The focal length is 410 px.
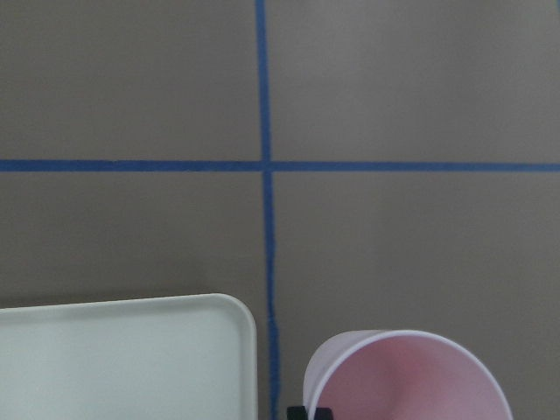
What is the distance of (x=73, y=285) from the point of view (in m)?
0.32

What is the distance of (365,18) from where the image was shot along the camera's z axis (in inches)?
17.78

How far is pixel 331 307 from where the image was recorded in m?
0.38

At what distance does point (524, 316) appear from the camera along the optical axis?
441mm

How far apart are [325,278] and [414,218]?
0.391ft

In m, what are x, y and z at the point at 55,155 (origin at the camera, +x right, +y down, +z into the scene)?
(-0.185, -0.047, 0.334)

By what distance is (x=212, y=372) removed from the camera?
334mm

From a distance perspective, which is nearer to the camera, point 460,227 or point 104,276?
point 104,276

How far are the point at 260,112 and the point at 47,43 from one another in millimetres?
193

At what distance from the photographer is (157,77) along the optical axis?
1.218 feet

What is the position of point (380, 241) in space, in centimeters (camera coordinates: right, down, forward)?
(10.0, 3.0, 40.7)

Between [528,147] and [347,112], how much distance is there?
23.8 cm

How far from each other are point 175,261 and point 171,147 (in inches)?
3.99

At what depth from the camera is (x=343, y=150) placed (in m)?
0.41

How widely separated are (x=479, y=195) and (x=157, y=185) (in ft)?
1.12

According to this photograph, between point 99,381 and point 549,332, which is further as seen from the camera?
point 549,332

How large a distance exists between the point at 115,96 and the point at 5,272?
168 millimetres

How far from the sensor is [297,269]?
37.7 cm

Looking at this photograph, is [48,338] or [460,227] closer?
[48,338]

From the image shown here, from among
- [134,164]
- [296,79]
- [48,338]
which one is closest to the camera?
[48,338]

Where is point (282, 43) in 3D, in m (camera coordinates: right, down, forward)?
(0.002, -0.173, 0.415)

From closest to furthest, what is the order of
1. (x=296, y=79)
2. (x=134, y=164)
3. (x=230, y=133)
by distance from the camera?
(x=134, y=164) → (x=230, y=133) → (x=296, y=79)

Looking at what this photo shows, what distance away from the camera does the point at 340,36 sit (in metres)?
0.44
